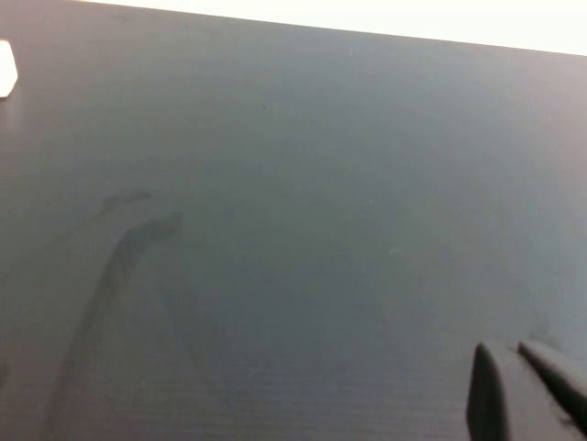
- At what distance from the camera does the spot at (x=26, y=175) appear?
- 291 millimeters.
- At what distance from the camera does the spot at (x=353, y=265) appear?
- 265 millimeters.
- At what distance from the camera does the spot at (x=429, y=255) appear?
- 275 millimeters.
